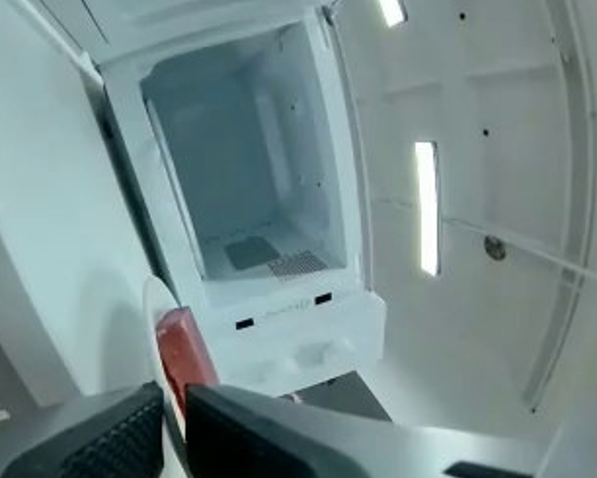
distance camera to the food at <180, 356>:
13.8 centimetres
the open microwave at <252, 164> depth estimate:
52.8 centimetres
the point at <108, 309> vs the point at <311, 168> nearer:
the point at <108, 309>
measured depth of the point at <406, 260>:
426.8 centimetres
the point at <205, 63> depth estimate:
39.8 centimetres
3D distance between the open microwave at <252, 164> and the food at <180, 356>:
43.7 centimetres
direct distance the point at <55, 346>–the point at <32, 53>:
16.1 centimetres
